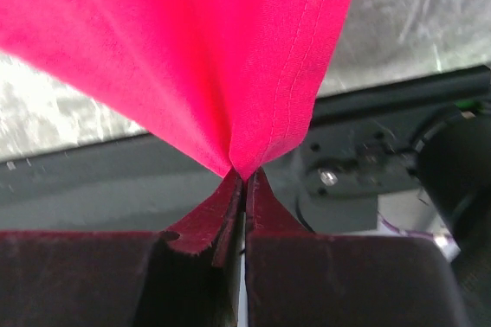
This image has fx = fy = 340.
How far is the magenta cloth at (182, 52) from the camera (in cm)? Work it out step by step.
Real span ≈ 17.4 cm
Opposite edges: (9, 52), (332, 52)
Span in pixels = 332 − 9 = 323 px
Depth = focal length × real span ÷ span in pixels = 340 × 17.4 ÷ 323 = 18.3 cm
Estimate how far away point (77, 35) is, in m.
0.174
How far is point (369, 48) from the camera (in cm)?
19.0
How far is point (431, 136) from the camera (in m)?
0.201
